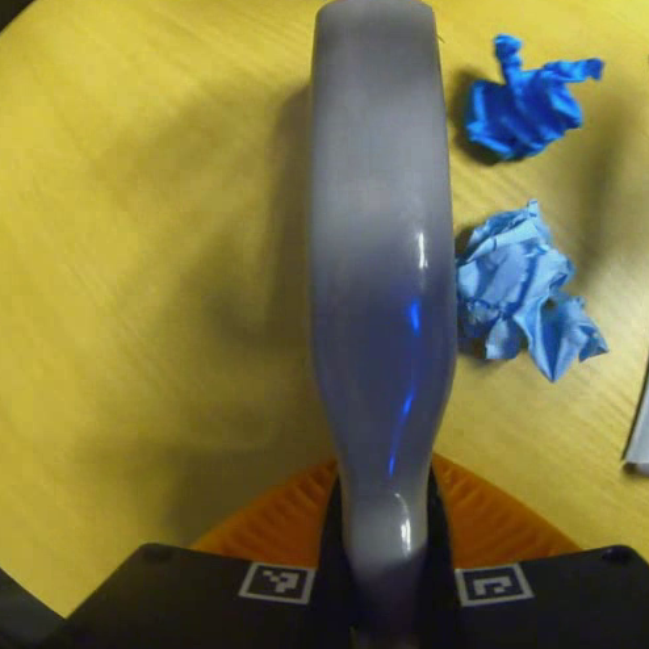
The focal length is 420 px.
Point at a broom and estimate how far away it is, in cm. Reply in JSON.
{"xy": [377, 239], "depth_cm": 8.2}
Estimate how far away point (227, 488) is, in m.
0.14
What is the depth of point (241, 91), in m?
0.14
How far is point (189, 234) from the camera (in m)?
0.14
